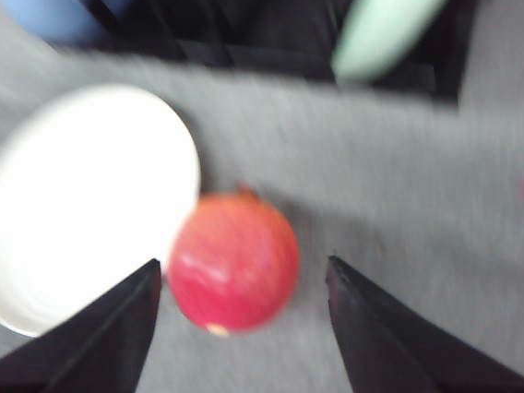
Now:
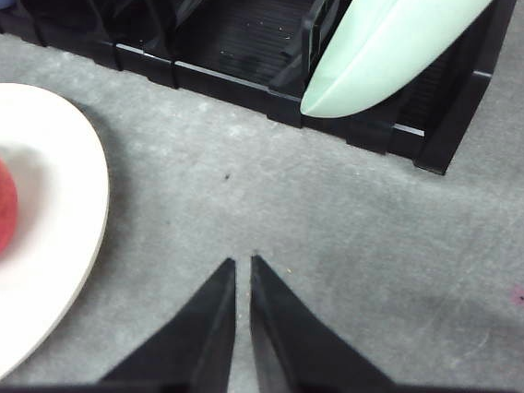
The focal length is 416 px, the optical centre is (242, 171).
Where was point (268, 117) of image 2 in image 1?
[307, 81]
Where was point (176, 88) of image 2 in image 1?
[231, 70]
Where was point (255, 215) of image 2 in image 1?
[308, 160]
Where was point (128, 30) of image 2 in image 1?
[187, 32]
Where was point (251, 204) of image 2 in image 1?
[304, 152]
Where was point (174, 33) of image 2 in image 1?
[225, 28]
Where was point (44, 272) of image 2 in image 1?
[159, 222]
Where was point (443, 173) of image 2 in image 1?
[456, 105]
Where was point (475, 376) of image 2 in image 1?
[491, 252]
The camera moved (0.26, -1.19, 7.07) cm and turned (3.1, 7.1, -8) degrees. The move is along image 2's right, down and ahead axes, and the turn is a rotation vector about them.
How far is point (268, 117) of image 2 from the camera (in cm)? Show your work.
In image 1: (307, 81)
Lens distortion: small
Corrected for the turn = (307, 81) rotated by (-3.1, -7.1, 8) degrees = (265, 111)
Parallax in y = 111 - 117 = -6 px, too small to triangulate
Depth by eye ≈ 26.0 cm
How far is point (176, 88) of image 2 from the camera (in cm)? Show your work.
In image 1: (231, 70)
Lens distortion: small
Corrected for the turn = (231, 70) rotated by (-3.1, -7.1, 8) degrees = (192, 89)
Parallax in x = 192 - 176 = 16 px
Pixels from centre = 192 - 242 = -50 px
Depth = (focal length * move right - pixels from centre * move ahead) / parallax = (416 * 0.26 - (-50) * 7.07) / 16 = (108.16 - (-353.5)) / 16 = 461.66 / 16 = 28.9 cm
